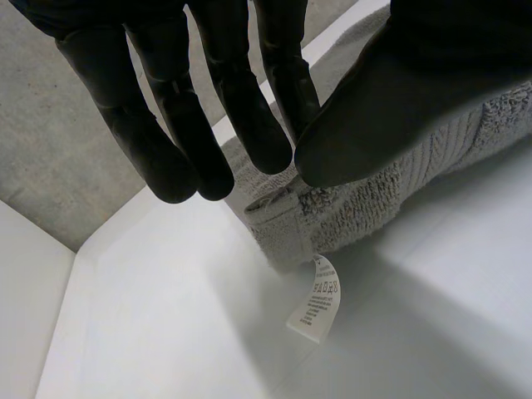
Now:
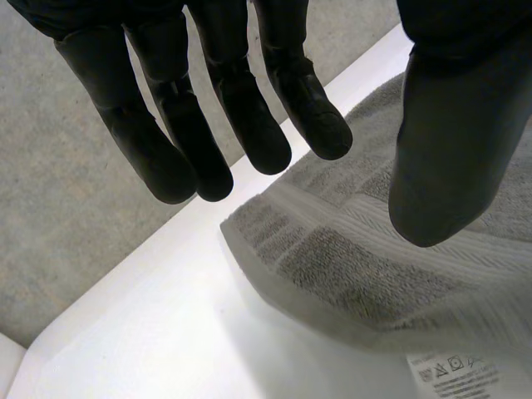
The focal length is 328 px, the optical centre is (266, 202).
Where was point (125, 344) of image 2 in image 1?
[183, 223]
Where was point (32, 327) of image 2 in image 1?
[78, 233]
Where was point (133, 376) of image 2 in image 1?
[198, 240]
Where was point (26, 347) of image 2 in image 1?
[75, 252]
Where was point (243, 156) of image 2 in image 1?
hidden
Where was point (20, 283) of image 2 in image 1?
[65, 190]
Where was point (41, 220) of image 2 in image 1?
[80, 129]
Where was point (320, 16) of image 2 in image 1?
out of view
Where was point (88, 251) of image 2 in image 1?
[126, 163]
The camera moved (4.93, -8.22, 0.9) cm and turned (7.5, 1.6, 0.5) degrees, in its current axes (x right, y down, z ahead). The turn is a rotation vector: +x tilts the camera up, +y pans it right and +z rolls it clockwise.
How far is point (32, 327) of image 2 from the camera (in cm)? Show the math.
Match in image 1: (78, 233)
Lens distortion: small
Corrected for the turn = (78, 233) rotated by (-7.5, -1.6, -0.5) degrees = (62, 280)
Shift in y = 280 − 327 = -47 px
Pixels from centre = 280 − 202 = 78 px
Depth = (focal length × move down − pixels from centre × move ahead) ÷ shift = (328 × (-8.22) − 78 × 0.9) ÷ (-47) = (-2696.16 − 70.2) ÷ (-47) = -2766.36 ÷ (-47) = 58.9 cm
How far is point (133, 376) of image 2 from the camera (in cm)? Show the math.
Match in image 1: (198, 240)
Lens distortion: small
Corrected for the turn = (198, 240) rotated by (-7.5, -1.6, -0.5) degrees = (187, 285)
Shift in y = 285 − 376 = -91 px
Pixels from centre = 285 − 202 = 83 px
Depth = (focal length × move down − pixels from centre × move ahead) ÷ shift = (328 × (-8.22) − 83 × 0.9) ÷ (-91) = (-2696.16 − 74.7) ÷ (-91) = -2770.86 ÷ (-91) = 30.4 cm
